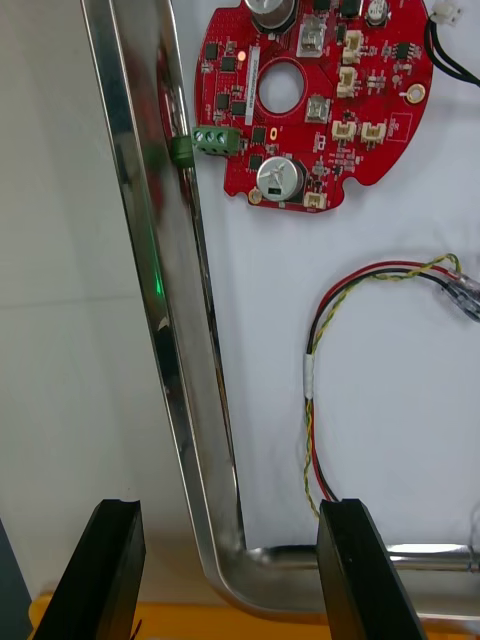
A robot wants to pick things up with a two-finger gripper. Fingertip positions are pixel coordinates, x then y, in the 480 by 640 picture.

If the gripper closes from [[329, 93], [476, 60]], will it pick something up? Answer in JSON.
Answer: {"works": false, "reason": "misses"}

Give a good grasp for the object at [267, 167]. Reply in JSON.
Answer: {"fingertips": [[274, 227], [292, 129]]}

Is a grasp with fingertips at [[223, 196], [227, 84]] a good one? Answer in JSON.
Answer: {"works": true}

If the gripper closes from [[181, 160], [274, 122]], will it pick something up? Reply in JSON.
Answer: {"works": false, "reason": "blocked"}

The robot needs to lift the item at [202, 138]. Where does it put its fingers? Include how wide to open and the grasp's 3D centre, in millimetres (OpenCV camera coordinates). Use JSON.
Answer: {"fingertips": [[210, 94], [232, 187]], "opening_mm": 38, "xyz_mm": [-4, -74, 163]}

